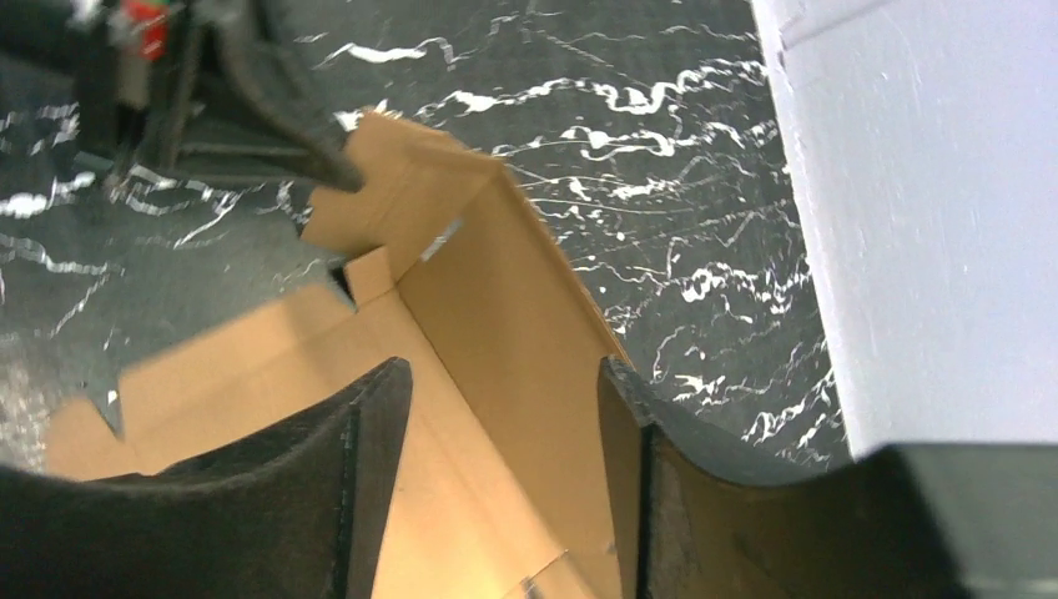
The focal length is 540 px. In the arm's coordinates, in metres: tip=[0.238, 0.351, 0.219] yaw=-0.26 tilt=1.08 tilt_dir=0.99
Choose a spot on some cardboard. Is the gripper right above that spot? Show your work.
Cardboard: pixel (479, 308)
Going straight down, the gripper lands at: (341, 370)
Error right in the image ≈ 0.059 m
Error up in the image ≈ 0.032 m
Image right, in the arm's axes = (cos(yaw), sin(yaw)) = (cos(-0.26), sin(-0.26)) = (0.966, -0.257)
Image up, in the arm's axes = (-sin(yaw), cos(yaw)) = (0.257, 0.966)
Move = error right · image right + error up · image up = 0.059 · (0.966, -0.257) + 0.032 · (0.257, 0.966) = (0.065, 0.016) m
Goal = tip + move = (0.238, 0.351) + (0.065, 0.016) = (0.303, 0.367) m
Distance to move = √(0.065² + 0.016²) = 0.067 m
Lined up (within 0.02 m)? 0.067 ≥ 0.02, so no
